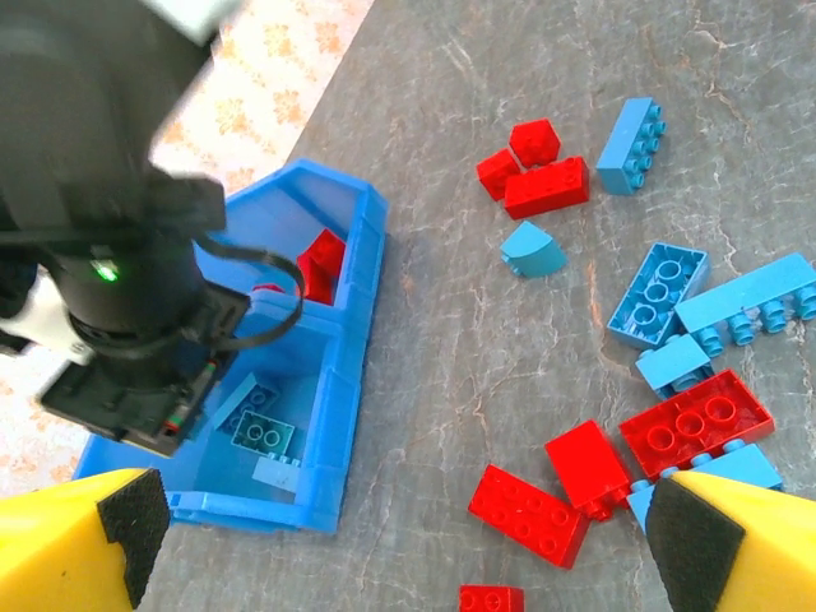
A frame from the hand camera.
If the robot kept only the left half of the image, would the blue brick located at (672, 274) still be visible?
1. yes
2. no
2. no
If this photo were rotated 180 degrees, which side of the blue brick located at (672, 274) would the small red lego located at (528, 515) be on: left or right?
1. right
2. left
1. right
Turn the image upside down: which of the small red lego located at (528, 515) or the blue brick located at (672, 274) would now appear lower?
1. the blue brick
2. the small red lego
1. the blue brick
